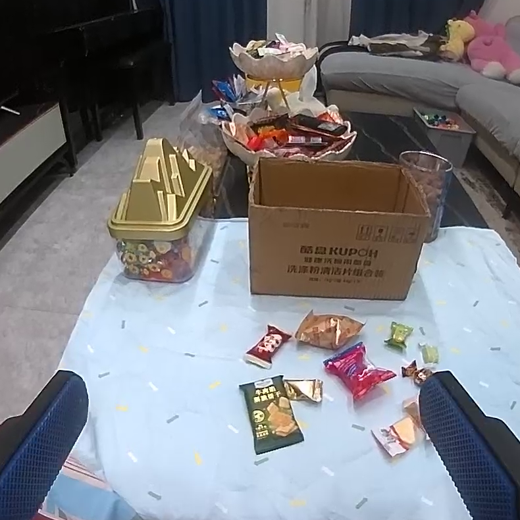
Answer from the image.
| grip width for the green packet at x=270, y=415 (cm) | 4.8 |
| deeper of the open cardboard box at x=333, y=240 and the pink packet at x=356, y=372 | open cardboard box |
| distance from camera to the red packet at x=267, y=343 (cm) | 49.1 |
